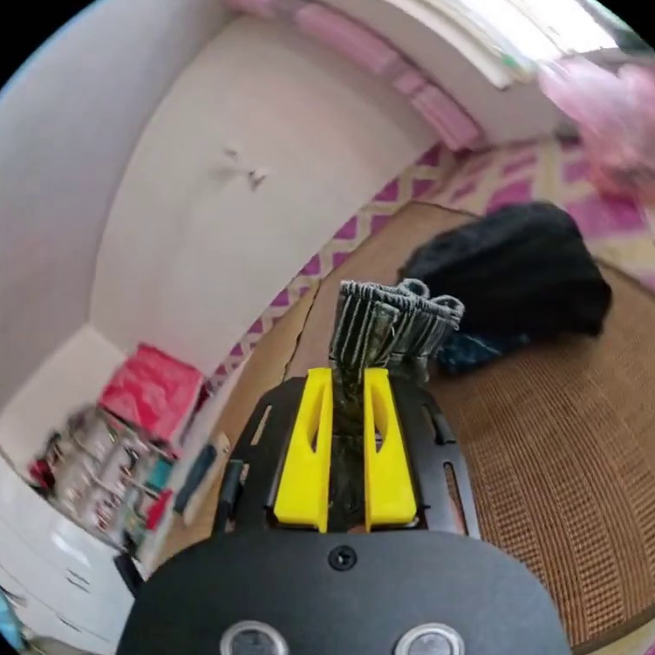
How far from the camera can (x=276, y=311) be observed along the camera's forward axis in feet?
8.09

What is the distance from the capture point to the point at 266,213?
2045mm

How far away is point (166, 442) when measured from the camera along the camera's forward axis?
2366mm

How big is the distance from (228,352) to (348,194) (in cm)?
207.5

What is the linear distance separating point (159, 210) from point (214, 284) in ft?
3.22

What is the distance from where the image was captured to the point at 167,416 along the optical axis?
2484 mm

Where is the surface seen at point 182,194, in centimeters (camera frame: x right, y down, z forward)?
(-135.2, -127.3, 198.8)

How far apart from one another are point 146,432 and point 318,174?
10.324ft

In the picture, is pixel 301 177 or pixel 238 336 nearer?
pixel 301 177

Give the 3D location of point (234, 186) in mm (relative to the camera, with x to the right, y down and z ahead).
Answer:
(-815, -1238, 1946)

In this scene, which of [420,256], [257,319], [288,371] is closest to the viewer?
[420,256]

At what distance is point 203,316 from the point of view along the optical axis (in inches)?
102.24

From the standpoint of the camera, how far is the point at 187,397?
2.75 m

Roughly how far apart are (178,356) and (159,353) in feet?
0.94

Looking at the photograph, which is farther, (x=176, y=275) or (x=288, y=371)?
(x=176, y=275)

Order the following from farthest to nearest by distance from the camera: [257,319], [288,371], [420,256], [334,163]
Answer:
[257,319] > [334,163] > [288,371] > [420,256]

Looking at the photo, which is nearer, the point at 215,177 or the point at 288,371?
the point at 288,371

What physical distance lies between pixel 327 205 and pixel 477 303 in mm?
1856

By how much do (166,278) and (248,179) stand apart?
1361 millimetres

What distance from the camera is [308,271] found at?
2235 mm

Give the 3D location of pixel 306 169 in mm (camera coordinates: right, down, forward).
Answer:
(-190, -1283, 1842)

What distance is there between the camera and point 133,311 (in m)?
2.66

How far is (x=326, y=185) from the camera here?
188.8 cm
